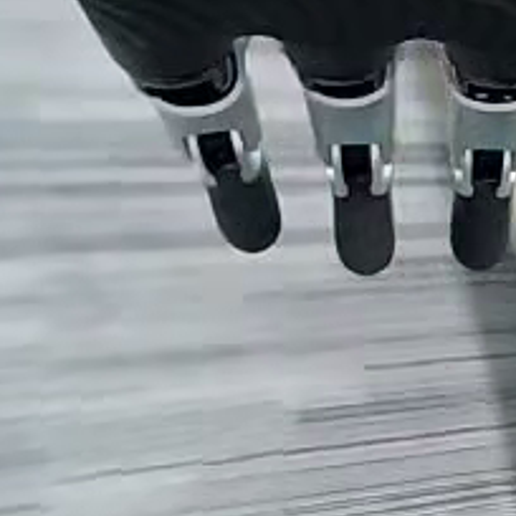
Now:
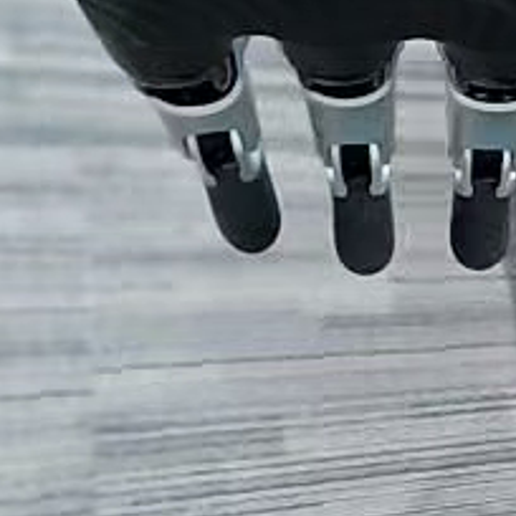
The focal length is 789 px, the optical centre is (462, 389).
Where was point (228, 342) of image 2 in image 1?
[196, 444]
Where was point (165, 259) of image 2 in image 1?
[129, 362]
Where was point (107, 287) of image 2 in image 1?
[72, 394]
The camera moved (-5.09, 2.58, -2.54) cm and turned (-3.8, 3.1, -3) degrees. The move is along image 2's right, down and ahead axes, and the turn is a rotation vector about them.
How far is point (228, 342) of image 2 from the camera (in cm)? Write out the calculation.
Same point in image 1: (196, 444)
Lens distortion: small
Without the rotation = (196, 444) rotated by (3.8, -3.1, 3) degrees = (147, 377)
Disparity in x = 147 - 228 = -81 px
Pixels from centre = 147 - 462 = -315 px
Depth = (focal length * move right - pixels from centre * move ahead) / disparity = (789 * (-5.09) - (-315) * (-2.54)) / (-81) = (-4016.01 - 800.1) / (-81) = -4816.11 / (-81) = 59.5 cm
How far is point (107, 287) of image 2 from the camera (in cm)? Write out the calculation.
Same point in image 1: (72, 394)
Lens distortion: small
Without the rotation = (72, 394) rotated by (3.8, -3.1, 3) degrees = (18, 319)
Disparity in x = 18 - 107 = -89 px
Pixels from centre = 18 - 462 = -444 px
Depth = (focal length * move right - pixels from centre * move ahead) / disparity = (789 * (-5.09) - (-444) * (-2.54)) / (-89) = (-4016.01 - 1127.76) / (-89) = -5143.77 / (-89) = 57.8 cm
